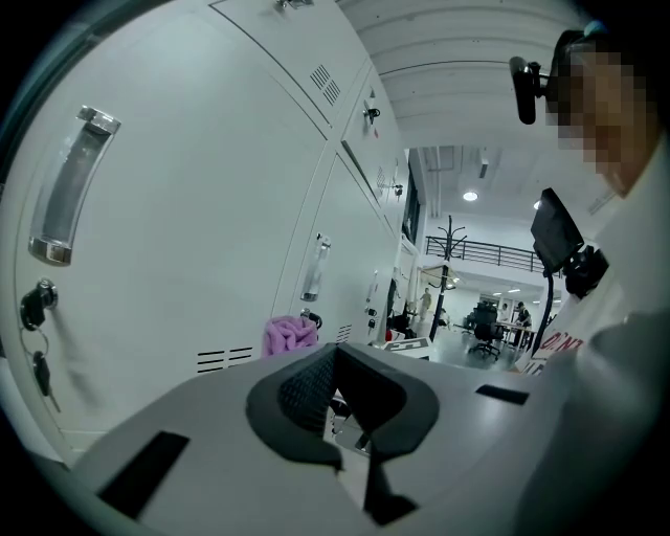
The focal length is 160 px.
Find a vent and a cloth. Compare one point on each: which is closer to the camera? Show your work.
Vent: pixel (224, 360), depth ≈ 14.0 cm
Cloth: pixel (289, 336), depth ≈ 18.3 cm
Compare the depths: 14.0 < 18.3
Closer to the camera: vent
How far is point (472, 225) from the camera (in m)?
4.67
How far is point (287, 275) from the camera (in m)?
0.20
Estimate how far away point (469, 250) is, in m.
4.87
